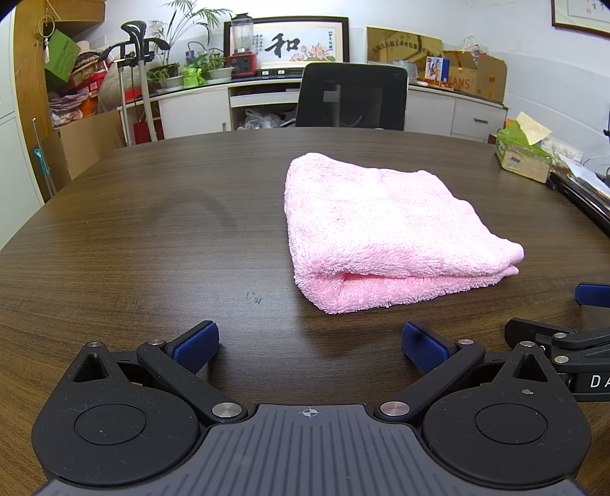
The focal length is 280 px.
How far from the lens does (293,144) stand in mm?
425

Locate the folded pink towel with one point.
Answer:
(384, 229)

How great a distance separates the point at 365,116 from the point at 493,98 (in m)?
1.049

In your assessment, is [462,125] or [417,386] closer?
[417,386]

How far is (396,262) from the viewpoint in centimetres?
15.5

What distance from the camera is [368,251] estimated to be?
0.151m

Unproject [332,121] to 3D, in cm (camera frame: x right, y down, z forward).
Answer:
(8.3, -55.2, 104.2)

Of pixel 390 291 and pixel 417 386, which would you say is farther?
pixel 390 291

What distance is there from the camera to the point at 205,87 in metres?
1.182

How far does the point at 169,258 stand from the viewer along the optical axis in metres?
0.203

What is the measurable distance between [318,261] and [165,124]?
61.47 inches

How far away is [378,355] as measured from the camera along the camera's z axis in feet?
0.465

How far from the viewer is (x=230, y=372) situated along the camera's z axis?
0.133 metres

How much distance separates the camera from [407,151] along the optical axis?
413 mm

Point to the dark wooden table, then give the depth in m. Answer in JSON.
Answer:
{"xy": [152, 236], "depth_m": 0.228}

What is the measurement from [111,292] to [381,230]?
0.643 ft

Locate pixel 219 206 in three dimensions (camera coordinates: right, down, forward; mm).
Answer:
(-90, -53, 267)

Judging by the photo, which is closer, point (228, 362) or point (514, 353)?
point (514, 353)

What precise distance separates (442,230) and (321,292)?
0.355 ft
